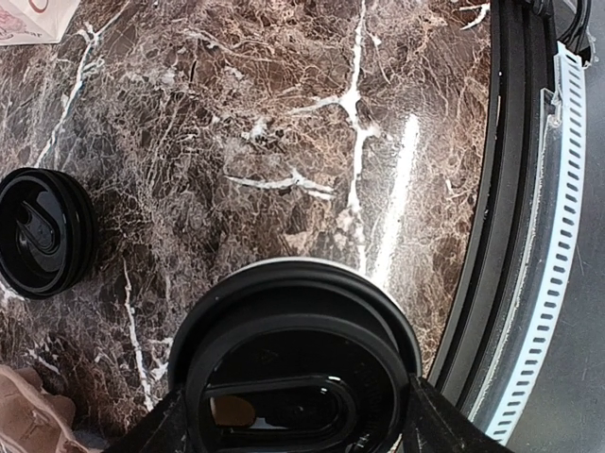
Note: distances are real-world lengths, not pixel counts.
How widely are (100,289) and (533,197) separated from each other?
0.352m

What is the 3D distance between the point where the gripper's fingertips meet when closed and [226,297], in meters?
0.040

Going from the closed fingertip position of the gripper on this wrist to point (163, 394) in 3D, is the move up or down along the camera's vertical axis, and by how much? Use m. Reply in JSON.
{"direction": "down", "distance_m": 0.076}

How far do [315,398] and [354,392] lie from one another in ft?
0.039

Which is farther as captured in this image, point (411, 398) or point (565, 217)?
point (565, 217)

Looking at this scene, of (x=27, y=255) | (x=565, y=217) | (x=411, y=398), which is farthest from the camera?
(x=565, y=217)

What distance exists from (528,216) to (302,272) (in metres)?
0.228

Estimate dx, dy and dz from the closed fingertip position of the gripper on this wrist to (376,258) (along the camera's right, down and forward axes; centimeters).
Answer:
(5.4, -3.3, 12.5)

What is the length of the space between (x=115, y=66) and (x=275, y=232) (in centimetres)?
18.2

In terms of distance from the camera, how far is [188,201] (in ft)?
0.695

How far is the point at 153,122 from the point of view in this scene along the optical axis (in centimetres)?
20.9

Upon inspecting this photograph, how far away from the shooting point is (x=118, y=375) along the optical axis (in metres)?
0.214

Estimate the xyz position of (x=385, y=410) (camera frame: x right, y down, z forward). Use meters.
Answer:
(0.027, 0.055, 0.084)

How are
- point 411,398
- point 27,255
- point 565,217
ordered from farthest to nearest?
1. point 565,217
2. point 27,255
3. point 411,398

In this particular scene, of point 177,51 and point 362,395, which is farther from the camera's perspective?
point 177,51

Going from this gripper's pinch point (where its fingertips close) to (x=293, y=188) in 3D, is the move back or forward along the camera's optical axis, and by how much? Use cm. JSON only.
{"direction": "forward", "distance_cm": 12.2}

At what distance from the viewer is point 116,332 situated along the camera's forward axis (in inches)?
8.37

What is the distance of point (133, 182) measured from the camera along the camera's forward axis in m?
0.210

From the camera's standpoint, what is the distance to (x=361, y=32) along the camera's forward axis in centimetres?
21.2

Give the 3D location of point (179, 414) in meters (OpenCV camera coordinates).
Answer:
(-0.030, 0.049, 0.071)

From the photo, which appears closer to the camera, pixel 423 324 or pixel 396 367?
pixel 396 367

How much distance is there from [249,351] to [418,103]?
0.209 meters

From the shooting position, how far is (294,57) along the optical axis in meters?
0.211

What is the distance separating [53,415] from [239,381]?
213 mm

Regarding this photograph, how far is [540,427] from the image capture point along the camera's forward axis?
227 mm

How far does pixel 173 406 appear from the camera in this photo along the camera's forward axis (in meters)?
0.073

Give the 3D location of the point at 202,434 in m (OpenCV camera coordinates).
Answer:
(-0.027, 0.061, 0.080)
